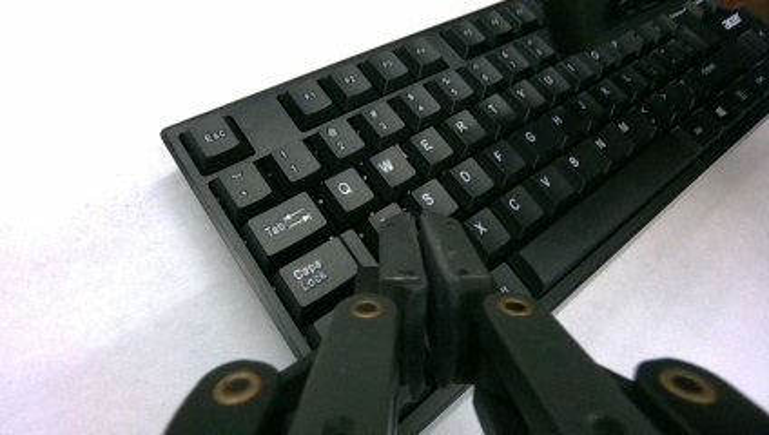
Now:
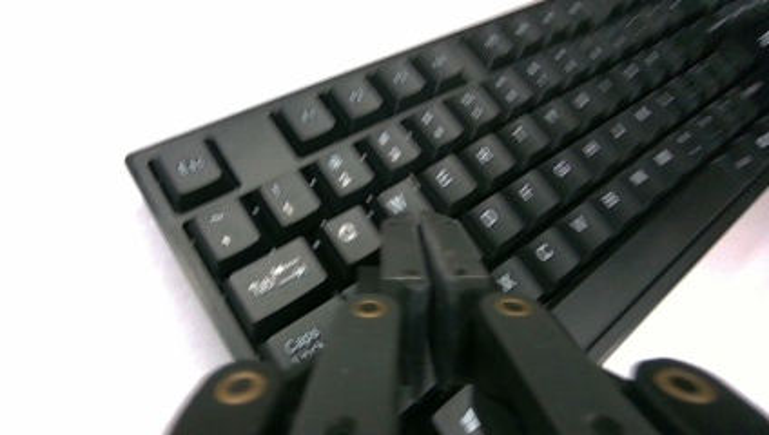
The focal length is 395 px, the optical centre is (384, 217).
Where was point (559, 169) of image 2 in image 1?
[527, 138]
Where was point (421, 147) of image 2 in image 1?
[404, 122]
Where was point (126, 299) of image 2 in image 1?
[161, 249]
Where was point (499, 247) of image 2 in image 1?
[474, 200]
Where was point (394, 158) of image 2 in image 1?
[382, 129]
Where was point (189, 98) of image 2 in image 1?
[208, 90]
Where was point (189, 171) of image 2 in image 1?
[213, 140]
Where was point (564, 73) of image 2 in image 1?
[533, 59]
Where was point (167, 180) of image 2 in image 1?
[195, 147]
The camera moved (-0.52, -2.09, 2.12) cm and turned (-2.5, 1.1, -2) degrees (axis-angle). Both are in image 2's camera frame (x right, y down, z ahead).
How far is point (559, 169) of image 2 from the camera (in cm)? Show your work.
Same point in image 1: (527, 138)
Lens distortion: small
Without the rotation = (527, 138) rotated by (2.5, -1.1, 2) degrees = (523, 125)
Shift in y = 125 - 169 = -44 px
Pixels from centre = 125 - 217 = -92 px
Depth = (focal length × move down - pixels from centre × move ahead) / shift = (395 × (-2.09) - (-92) × 2.12) / (-44) = (-825.55 - (-195.04)) / (-44) = -630.51 / (-44) = 14.3 cm
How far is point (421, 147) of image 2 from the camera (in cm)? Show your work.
Same point in image 1: (404, 122)
Lens distortion: small
Without the rotation = (404, 122) rotated by (2.5, -1.1, 2) degrees = (400, 104)
Shift in y = 104 - 147 = -43 px
Pixels from centre = 104 - 217 = -113 px
Depth = (focal length × move down - pixels from centre × move ahead) / shift = (395 × (-2.09) - (-113) × 2.12) / (-43) = (-825.55 - (-239.56)) / (-43) = -585.99 / (-43) = 13.6 cm
